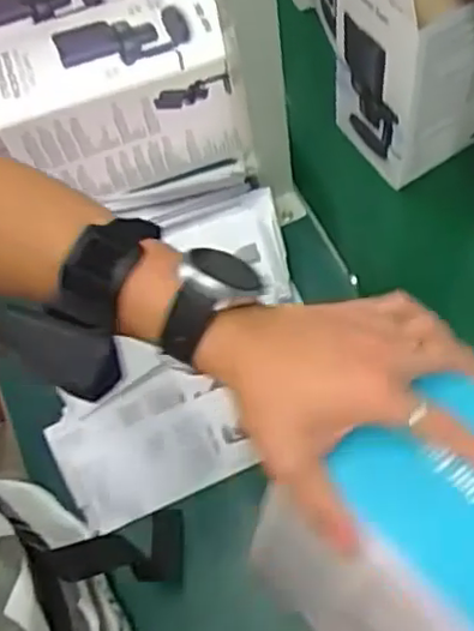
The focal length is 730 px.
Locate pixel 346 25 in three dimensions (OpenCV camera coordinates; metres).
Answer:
(0.103, -0.274, 0.663)

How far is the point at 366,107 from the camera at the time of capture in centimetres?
72.7

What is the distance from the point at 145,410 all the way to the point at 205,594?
6.51 inches

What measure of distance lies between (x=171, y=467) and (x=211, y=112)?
35.0cm

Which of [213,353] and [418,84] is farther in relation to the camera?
[418,84]

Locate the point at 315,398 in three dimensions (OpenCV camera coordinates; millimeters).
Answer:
(40, 42, 372)

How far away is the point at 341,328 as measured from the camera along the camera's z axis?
399 millimetres

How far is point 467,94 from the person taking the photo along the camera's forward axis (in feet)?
2.159

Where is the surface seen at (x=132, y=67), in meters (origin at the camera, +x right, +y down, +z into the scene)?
(-0.096, -0.231, 0.678)

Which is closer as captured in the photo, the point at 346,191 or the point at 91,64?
the point at 91,64

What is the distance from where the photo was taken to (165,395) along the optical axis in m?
0.666

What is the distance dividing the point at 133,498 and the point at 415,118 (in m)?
0.435

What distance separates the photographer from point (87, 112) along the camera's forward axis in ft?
2.216

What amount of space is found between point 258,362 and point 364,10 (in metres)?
0.398

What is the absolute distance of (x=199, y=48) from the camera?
0.682 metres

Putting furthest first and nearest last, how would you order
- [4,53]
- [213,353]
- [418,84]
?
[4,53] > [418,84] > [213,353]

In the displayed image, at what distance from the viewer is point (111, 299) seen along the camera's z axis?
38.6 cm

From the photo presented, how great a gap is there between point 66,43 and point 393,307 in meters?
0.455

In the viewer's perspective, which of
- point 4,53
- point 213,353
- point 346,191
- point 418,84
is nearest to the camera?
point 213,353

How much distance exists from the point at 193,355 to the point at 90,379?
52 millimetres

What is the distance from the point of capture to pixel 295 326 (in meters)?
0.398

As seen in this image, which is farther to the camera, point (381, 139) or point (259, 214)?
point (381, 139)

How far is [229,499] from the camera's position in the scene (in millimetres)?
663
